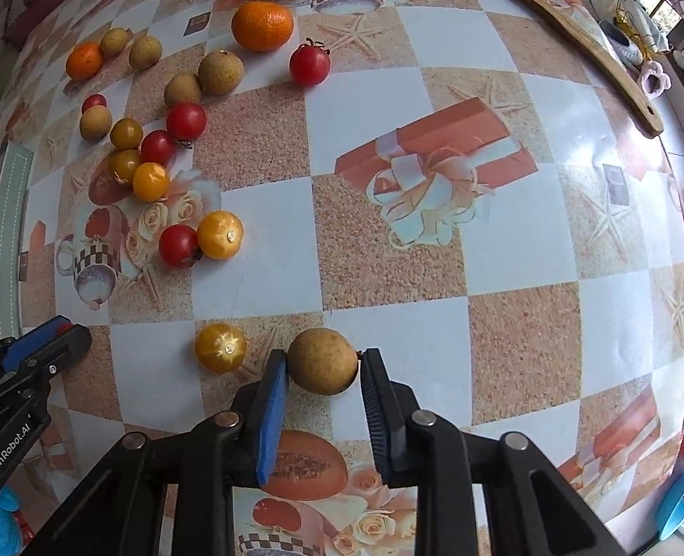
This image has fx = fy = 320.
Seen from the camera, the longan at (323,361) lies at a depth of 108 mm.
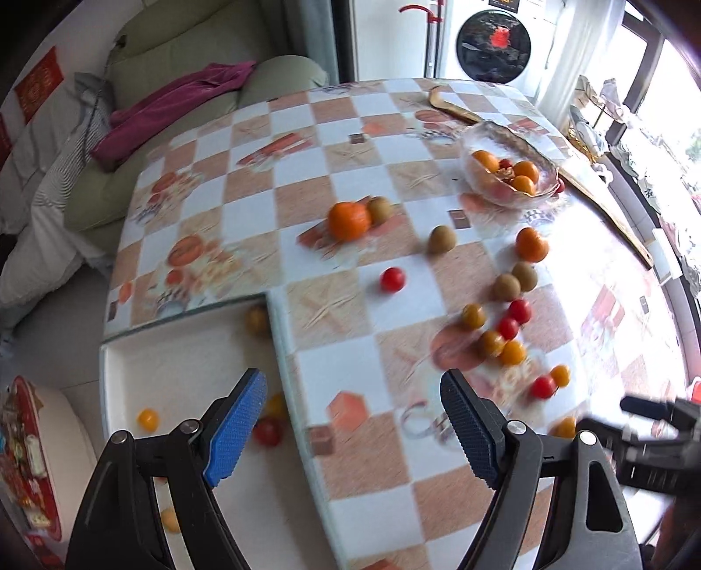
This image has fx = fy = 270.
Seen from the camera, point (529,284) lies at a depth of 208 mm.
